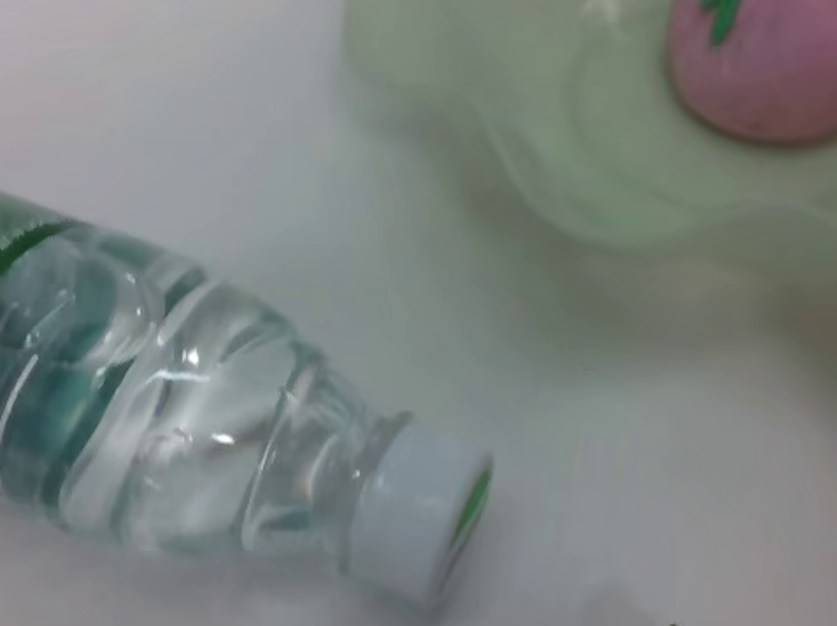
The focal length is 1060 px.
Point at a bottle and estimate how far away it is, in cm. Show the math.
Position in the image: (127, 386)
Opposite edges: (98, 532), (194, 265)
Apparent size = sqrt((194 - 98)^2 + (532 - 265)^2) = 284 px
Actual size: about 5.5 cm
Distance from the camera = focal length * actual size / apparent size = 1060 * 5.5 / 284 = 20.5 cm
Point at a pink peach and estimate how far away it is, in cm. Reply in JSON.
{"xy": [786, 21], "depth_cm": 27.7}
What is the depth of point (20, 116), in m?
0.32
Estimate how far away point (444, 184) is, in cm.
30.0
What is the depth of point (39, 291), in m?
0.20
